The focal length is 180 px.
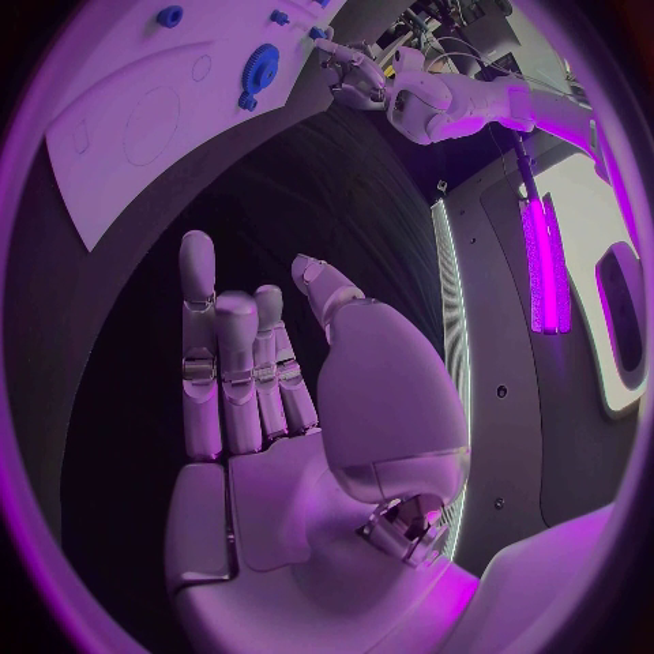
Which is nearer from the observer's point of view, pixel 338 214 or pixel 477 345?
pixel 338 214

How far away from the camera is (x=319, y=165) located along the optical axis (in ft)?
3.908

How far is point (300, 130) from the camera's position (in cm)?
113.9

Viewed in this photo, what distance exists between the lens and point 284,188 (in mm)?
948

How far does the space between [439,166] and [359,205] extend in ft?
9.941

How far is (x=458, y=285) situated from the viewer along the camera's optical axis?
2246 mm

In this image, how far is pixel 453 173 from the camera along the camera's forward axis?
108.21 inches

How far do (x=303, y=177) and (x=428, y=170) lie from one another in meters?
3.397

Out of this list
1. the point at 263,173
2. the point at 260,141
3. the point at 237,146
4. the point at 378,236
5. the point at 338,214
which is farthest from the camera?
the point at 378,236

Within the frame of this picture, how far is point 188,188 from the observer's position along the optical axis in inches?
7.65

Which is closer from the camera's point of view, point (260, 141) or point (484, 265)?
point (260, 141)

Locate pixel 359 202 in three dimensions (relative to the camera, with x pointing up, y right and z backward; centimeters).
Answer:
(85.8, 32.1, -142.6)

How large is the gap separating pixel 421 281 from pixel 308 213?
1.594 meters

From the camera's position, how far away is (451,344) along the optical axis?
1974 mm

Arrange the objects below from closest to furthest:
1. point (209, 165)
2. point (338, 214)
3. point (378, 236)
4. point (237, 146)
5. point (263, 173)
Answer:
point (209, 165), point (237, 146), point (263, 173), point (338, 214), point (378, 236)

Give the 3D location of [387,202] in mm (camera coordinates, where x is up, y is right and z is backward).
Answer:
(1123, 743, -1815)

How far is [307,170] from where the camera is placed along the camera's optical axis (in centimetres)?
109.8

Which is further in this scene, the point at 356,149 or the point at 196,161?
the point at 356,149

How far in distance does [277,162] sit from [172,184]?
1034 mm

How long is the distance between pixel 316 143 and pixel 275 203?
78.1 centimetres

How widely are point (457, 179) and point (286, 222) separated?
4.165m

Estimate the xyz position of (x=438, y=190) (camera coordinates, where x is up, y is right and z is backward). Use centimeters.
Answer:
(238.5, 253.3, -310.5)

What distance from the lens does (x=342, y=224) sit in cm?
123.1
